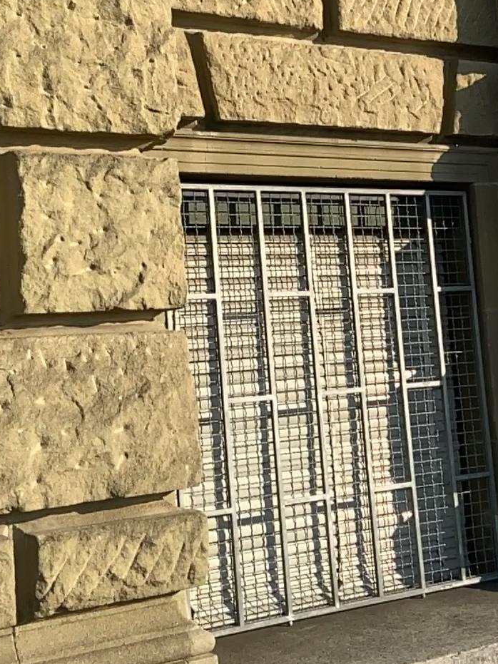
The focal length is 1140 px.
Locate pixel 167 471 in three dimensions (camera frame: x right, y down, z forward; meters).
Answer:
(-0.22, 0.38, 3.16)

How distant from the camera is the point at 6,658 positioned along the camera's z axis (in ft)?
9.63

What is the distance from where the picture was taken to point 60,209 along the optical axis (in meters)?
3.06

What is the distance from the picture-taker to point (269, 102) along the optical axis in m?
3.92

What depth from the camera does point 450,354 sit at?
4539mm

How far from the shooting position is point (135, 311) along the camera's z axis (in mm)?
3157

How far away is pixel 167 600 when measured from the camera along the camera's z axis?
3.18 meters

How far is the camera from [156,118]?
3284mm

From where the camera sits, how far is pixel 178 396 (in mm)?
3200

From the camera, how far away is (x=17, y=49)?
120 inches
